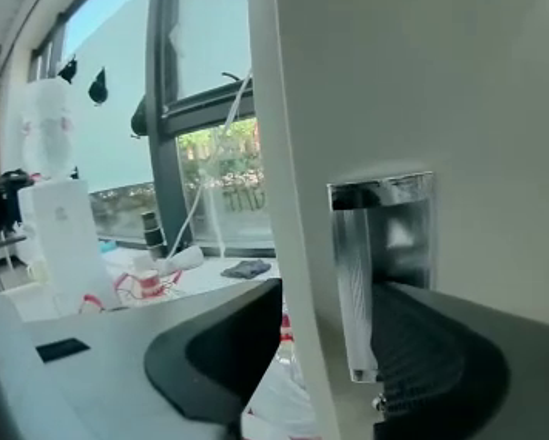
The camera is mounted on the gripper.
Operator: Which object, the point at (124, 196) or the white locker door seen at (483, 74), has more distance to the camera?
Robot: the point at (124, 196)
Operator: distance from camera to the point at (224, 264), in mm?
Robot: 1066 millimeters or so.
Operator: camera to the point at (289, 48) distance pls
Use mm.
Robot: Close to 99 millimeters.
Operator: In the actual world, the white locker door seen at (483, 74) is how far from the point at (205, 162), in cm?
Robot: Straight line: 114.0 centimeters.
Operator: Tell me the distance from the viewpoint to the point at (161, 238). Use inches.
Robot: The point at (161, 238) sits about 48.9 inches away.
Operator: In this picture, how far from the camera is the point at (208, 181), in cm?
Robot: Its depth is about 112.6 centimeters.
